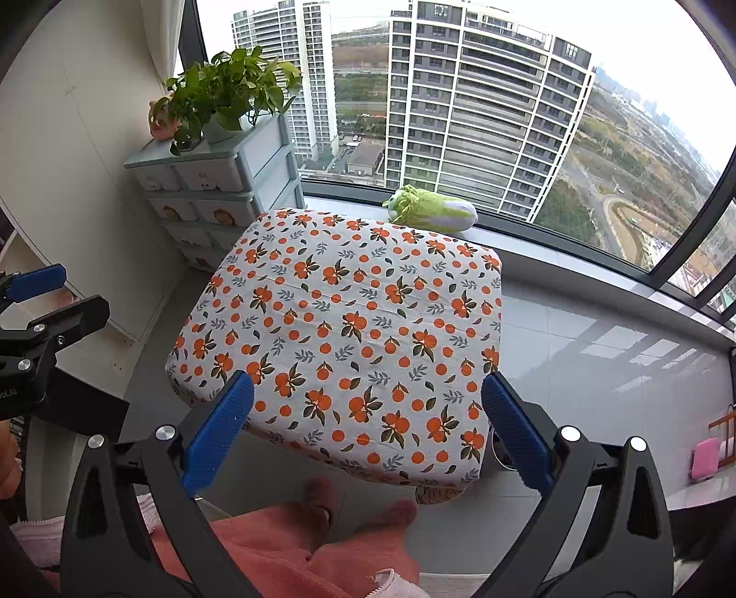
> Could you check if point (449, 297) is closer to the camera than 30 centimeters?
No.
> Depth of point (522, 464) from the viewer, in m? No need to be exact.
About 0.07 meters from the camera.
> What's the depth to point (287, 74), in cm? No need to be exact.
It's 69 centimeters away.
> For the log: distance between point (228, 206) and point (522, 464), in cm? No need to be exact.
About 105 centimeters, straight-line.
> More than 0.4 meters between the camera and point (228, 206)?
Yes.
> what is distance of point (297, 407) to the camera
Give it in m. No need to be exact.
About 0.45 meters.
